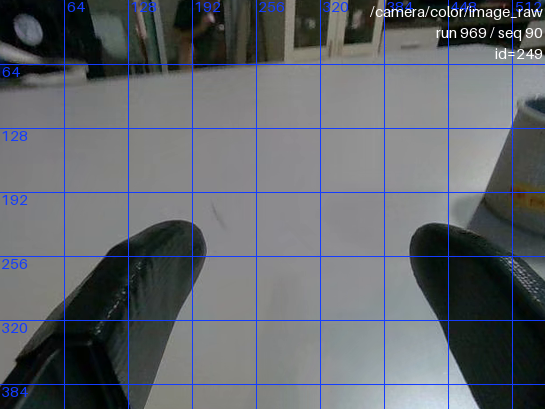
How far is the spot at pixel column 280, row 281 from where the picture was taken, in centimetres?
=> 19.9
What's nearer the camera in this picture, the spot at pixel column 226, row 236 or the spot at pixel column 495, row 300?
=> spot at pixel column 495, row 300
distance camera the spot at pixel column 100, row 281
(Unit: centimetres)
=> 6.6
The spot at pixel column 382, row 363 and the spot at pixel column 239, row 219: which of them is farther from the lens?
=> spot at pixel column 239, row 219
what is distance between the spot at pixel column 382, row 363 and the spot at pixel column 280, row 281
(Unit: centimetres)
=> 6.7
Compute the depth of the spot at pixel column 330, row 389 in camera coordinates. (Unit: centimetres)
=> 14.8
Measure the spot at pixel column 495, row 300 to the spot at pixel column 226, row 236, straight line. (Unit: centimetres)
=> 17.9
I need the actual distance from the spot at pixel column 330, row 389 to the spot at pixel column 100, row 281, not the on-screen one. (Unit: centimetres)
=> 11.6
